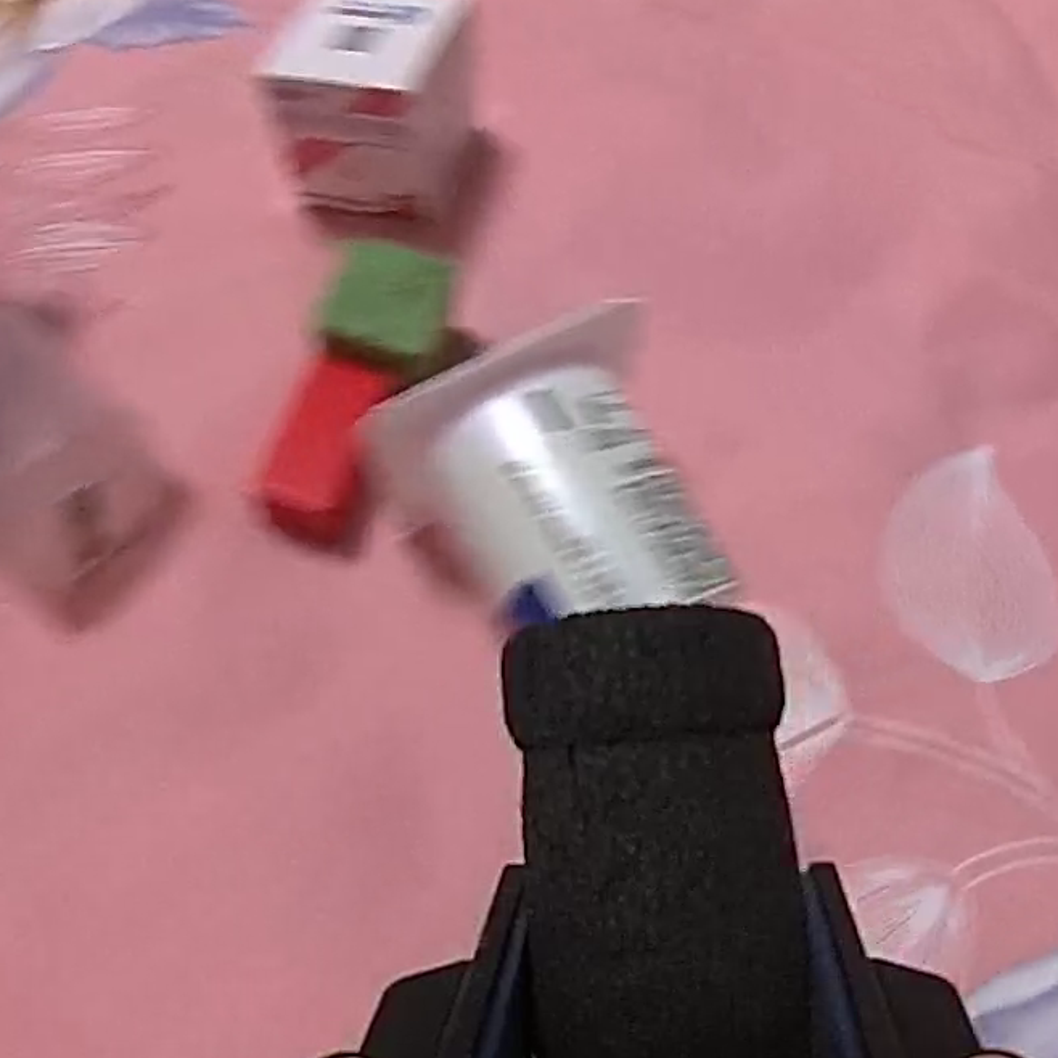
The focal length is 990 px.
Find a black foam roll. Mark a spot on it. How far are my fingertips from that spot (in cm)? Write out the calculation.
Where the fingertips would meet: pixel (674, 931), depth ≈ 12.9 cm
Black foam roll: pixel (663, 880), depth ≈ 9.5 cm
Forward = object depth - fingertip depth = 9.5 - 12.9 = -3.4 cm
Right of the fingertips ≈ -0.1 cm
Down from the fingertips ≈ -1.5 cm
Total distance = sqrt(forward^2 + right^2 + down^2) = sqrt((-3.4)^2 + (-0.1)^2 + (-1.5)^2) = 3.7 cm
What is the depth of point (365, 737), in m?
0.209
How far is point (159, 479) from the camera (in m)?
0.219
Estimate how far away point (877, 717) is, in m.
0.220
